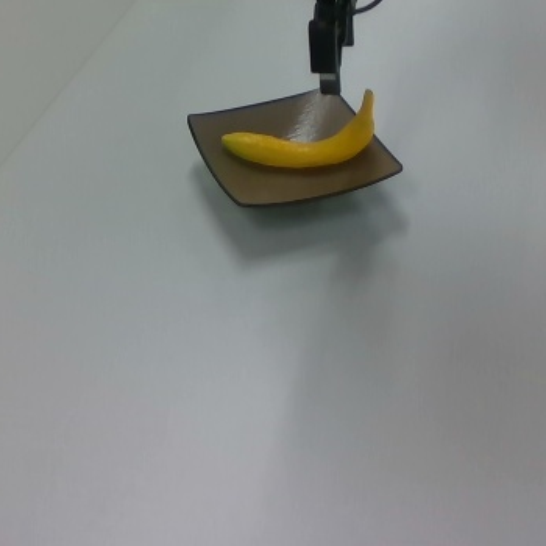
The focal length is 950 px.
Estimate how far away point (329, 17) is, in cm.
97.4
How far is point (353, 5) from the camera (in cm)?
103.4
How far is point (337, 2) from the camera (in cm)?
97.8
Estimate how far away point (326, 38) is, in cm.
96.6
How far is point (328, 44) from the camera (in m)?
0.968
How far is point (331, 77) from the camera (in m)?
1.012
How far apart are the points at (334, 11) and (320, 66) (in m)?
0.057
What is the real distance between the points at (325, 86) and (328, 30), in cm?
8.2
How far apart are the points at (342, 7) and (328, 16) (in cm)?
3.2
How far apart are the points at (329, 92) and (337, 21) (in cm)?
8.3
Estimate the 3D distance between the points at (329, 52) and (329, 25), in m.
0.029
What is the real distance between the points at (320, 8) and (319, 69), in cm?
6.2
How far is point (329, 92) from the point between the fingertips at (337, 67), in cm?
5.5
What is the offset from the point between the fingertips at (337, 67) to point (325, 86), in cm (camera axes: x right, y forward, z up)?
-2.3, -4.7, -2.5
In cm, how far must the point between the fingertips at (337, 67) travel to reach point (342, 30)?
8.1
